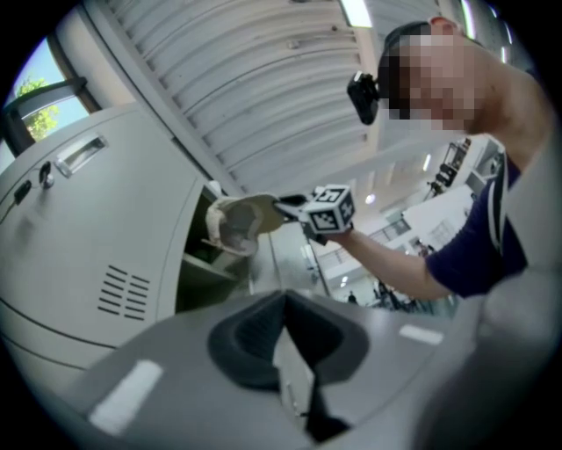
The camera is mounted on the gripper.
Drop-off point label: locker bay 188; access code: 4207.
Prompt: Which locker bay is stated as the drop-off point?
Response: The stated drop-off point is locker bay 188.

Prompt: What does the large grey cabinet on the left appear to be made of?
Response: The cabinet appears to be made of painted metal.

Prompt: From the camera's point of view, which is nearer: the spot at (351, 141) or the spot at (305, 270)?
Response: the spot at (305, 270)

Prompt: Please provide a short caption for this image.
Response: Handling a cap beside an open locker

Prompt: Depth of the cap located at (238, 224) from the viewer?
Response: about 0.42 meters

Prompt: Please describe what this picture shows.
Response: A fisheye view shows a person in a dark blue top using a hand-held gripper with a patterned black-and-white cube to hold a pale cap beside an open locker.

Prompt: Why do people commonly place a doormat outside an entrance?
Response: A doormat allows people to wipe dirt and moisture from their shoes before entering.

